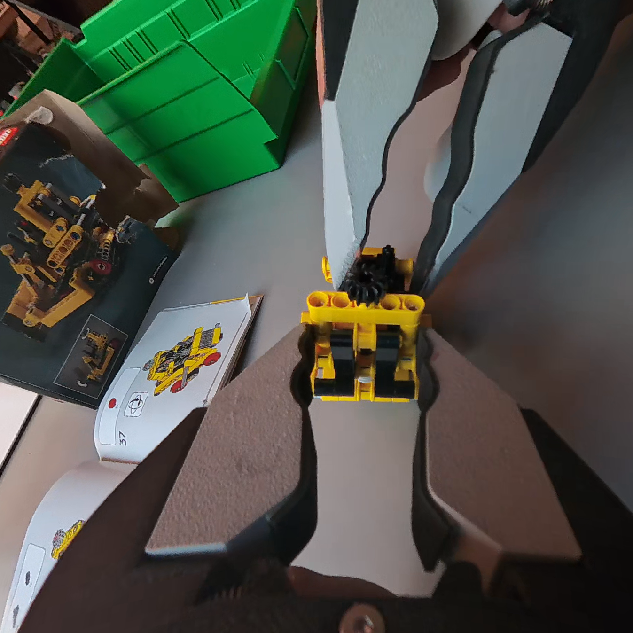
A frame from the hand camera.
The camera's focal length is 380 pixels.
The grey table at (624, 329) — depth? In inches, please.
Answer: 5.6in
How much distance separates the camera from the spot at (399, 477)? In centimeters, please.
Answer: 15.7cm
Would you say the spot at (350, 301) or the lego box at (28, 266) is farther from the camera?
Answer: The lego box at (28, 266)
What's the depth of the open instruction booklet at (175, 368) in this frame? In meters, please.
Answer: 0.259m
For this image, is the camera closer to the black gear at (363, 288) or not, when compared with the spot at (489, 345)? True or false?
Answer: True
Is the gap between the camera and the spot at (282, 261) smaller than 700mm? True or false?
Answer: True
